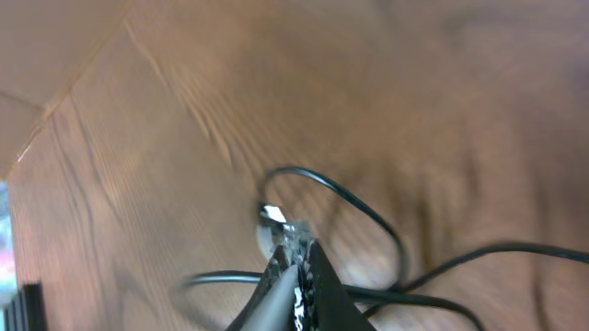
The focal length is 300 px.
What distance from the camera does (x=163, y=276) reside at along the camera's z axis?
1.176 feet

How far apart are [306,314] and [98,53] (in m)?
0.765

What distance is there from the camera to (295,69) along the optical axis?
0.350m

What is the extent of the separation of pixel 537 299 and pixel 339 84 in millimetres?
238

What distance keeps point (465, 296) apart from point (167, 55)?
0.521 meters

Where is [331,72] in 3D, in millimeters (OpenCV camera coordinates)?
(44, -100, 324)

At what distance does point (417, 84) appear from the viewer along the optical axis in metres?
0.273

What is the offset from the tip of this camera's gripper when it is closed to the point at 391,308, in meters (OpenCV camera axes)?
(0.078, 0.077, 0.136)

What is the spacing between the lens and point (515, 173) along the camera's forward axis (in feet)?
0.713

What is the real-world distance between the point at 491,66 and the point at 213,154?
304 millimetres

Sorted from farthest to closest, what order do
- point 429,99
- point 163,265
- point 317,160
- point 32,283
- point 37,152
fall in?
point 37,152 → point 32,283 → point 163,265 → point 317,160 → point 429,99

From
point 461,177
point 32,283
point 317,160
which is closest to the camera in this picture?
point 461,177

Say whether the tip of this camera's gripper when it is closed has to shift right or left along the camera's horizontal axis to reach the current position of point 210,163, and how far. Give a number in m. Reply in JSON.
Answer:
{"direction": "left", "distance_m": 0.101}

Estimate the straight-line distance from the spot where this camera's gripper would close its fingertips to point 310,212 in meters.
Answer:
0.195

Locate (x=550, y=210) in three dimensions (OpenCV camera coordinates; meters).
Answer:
(0.177, 0.031, 0.202)

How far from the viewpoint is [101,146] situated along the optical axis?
518mm

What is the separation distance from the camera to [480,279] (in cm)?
20.9

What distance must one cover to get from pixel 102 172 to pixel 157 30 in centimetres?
27.0

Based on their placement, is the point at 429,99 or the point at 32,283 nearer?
the point at 429,99

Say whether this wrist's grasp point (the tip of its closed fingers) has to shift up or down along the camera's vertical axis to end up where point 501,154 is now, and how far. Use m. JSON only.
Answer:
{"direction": "up", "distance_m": 0.043}

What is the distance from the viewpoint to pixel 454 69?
261mm

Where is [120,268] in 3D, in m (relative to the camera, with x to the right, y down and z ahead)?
(-0.232, 0.141, 0.401)

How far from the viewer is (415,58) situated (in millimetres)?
282

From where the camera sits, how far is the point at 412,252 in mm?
235

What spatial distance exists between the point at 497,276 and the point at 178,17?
0.570m

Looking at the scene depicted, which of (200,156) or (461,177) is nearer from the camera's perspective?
(461,177)

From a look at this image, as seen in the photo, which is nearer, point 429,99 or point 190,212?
point 429,99
